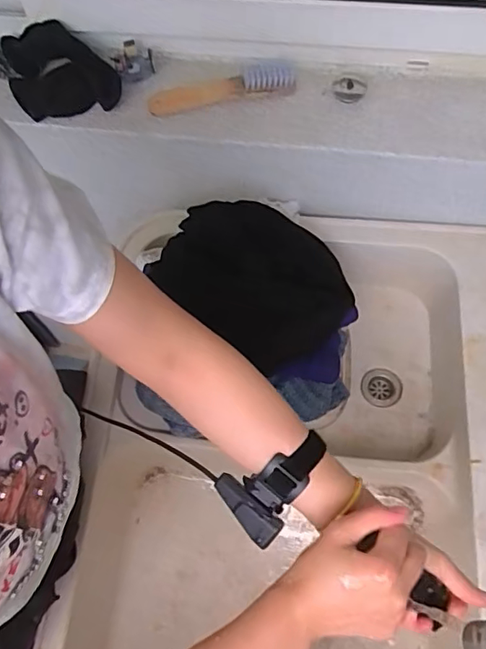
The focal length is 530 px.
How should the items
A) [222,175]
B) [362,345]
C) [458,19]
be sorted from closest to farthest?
1. [458,19]
2. [222,175]
3. [362,345]

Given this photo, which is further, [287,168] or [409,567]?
[287,168]

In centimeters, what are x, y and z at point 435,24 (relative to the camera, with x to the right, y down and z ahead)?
(24.1, -37.6, 68.5)

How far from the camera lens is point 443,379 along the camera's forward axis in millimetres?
901

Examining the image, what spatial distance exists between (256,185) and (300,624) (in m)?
0.593

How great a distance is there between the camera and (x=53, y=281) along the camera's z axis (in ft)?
1.053

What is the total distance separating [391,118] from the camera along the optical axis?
2.424ft

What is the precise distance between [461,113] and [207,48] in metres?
0.356

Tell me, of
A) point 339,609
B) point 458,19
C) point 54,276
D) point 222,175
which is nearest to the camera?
point 54,276

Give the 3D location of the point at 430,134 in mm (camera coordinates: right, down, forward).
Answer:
(249, -251, 720)

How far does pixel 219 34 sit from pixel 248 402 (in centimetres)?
53.7

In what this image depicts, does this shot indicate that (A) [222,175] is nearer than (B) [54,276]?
No

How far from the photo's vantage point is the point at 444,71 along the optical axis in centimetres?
74.2

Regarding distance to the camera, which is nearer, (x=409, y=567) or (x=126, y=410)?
(x=409, y=567)

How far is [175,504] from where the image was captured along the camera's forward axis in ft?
2.808

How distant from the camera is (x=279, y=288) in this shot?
2.243ft

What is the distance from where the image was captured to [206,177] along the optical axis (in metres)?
0.801

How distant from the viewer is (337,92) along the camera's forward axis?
2.455 feet

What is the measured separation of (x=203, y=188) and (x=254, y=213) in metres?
0.145

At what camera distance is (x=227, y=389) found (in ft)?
1.418

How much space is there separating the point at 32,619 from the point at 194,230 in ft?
1.584

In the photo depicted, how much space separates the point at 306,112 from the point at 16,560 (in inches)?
25.54

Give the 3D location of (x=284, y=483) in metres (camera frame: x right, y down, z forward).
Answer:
(0.034, 0.131, 0.435)
